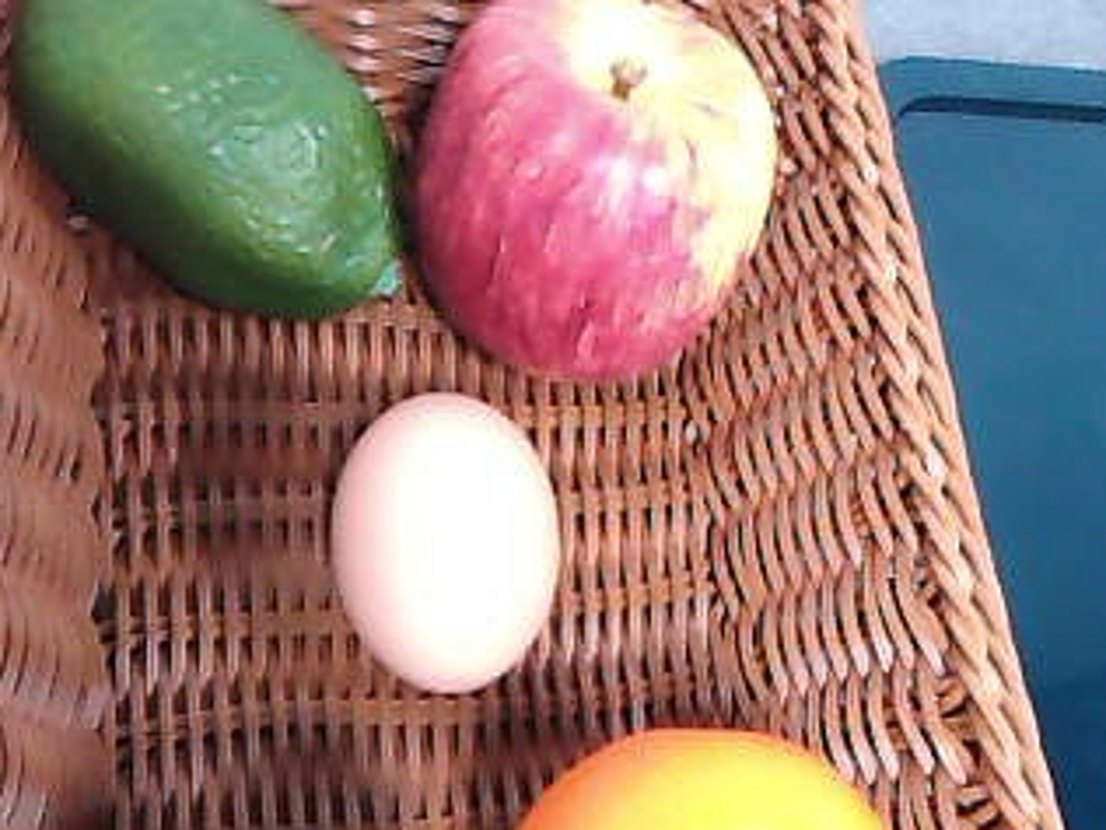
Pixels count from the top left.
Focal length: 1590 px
The real width of the red-and-yellow apple at (600, 131) is roughly 7 centimeters.
The picture puts the green fruit at a depth of 29 centimeters.
To grasp the egg, the gripper must open about 4 centimeters.
